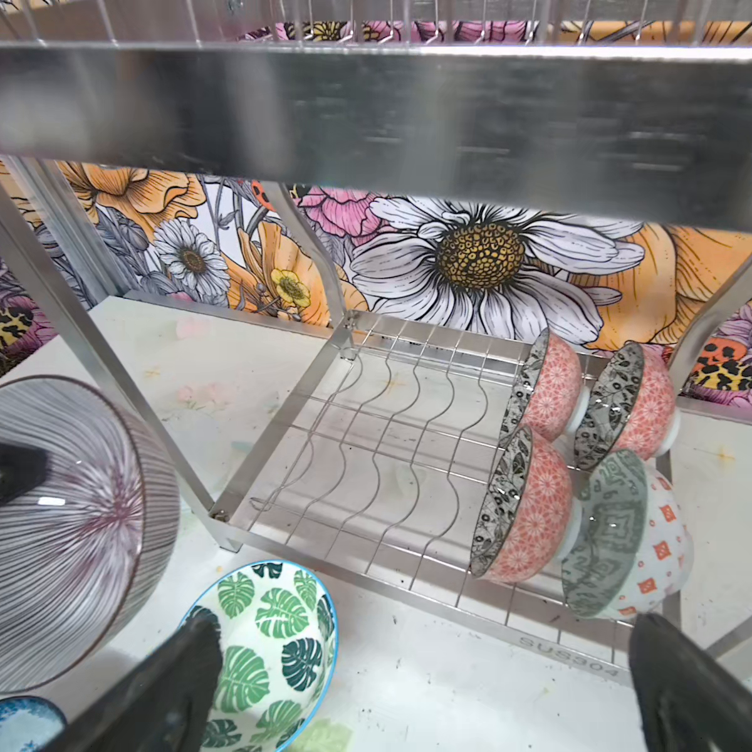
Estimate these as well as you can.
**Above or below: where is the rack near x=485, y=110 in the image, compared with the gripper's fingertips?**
Above

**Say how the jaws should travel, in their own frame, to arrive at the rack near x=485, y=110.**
Right: 15 millimetres, then up: 99 millimetres, then forward: 49 millimetres

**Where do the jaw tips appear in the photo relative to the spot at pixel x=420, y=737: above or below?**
Above

